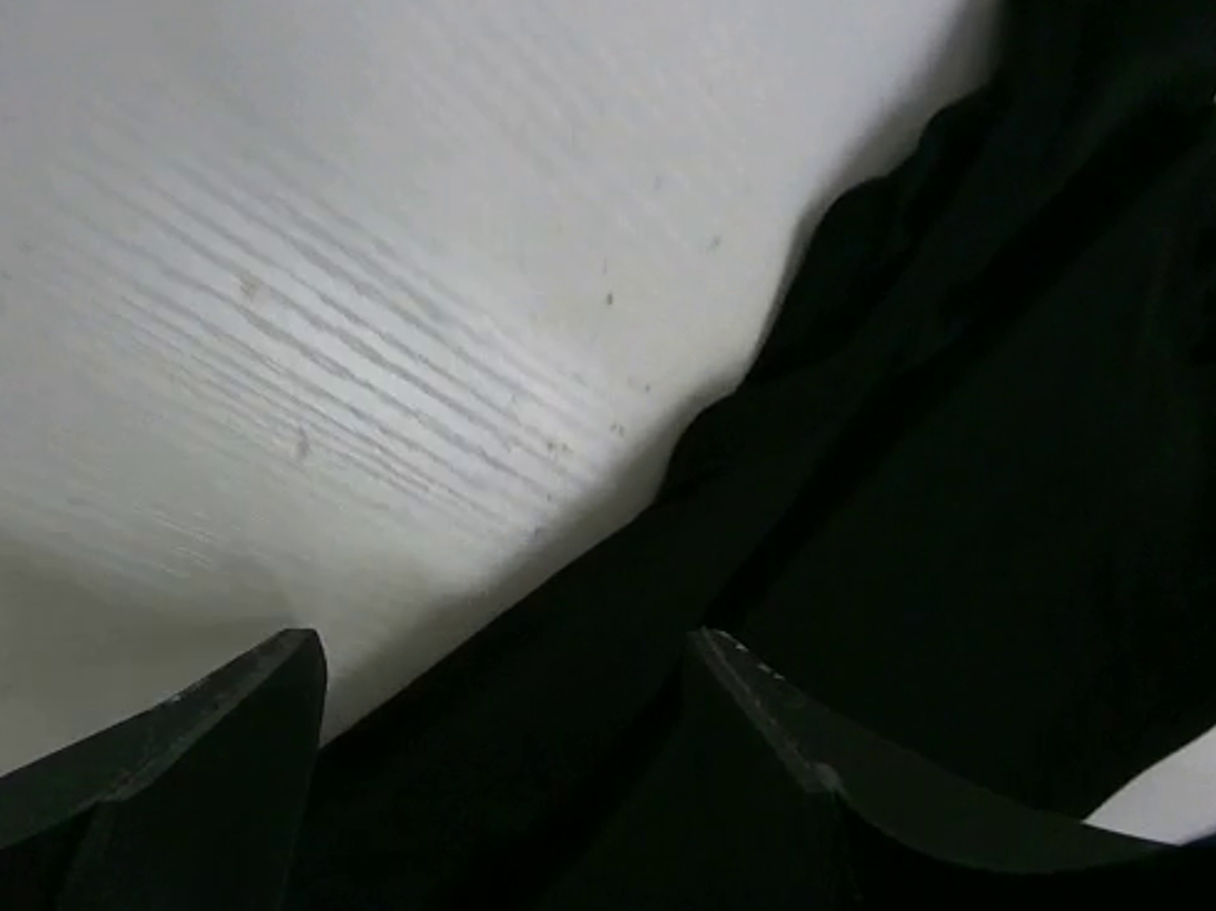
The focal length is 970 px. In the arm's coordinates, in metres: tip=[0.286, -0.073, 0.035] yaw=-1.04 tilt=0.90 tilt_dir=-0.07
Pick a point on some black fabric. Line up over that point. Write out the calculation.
Black fabric: pixel (989, 506)
Where the gripper would land: (416, 618)
Error right in the image ≈ 0.163 m
Error up in the image ≈ 0.007 m
Image right, in the arm's axes = (cos(yaw), sin(yaw)) = (cos(-1.04), sin(-1.04)) = (0.506, -0.862)
Image up, in the arm's axes = (-sin(yaw), cos(yaw)) = (0.862, 0.506)
Move = error right * image right + error up * image up = 0.163 * (0.506, -0.862) + 0.007 * (0.862, 0.506) = (0.089, -0.137) m
Target = tip + move = (0.286, -0.073) + (0.089, -0.137) = (0.375, -0.210) m
Length of the move = sqrt(0.089^2 + (-0.137)^2) = 0.163 m
Lined up before the move (within 0.02 m)? 0.163 >= 0.02, so no
